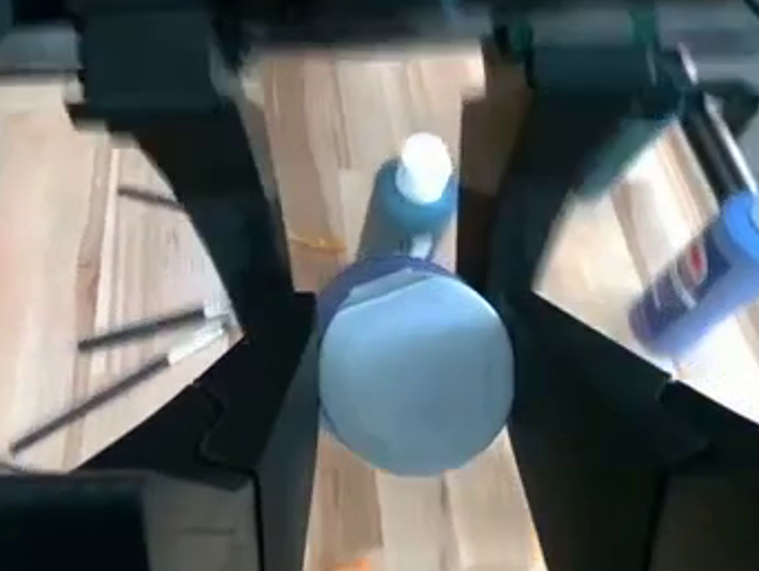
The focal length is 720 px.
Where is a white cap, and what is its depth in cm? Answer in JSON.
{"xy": [427, 163], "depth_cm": 38.1}
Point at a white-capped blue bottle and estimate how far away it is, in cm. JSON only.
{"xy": [746, 249], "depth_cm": 40.7}
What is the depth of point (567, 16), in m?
0.13
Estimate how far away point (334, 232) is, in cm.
54.4
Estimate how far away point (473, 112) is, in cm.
15.7
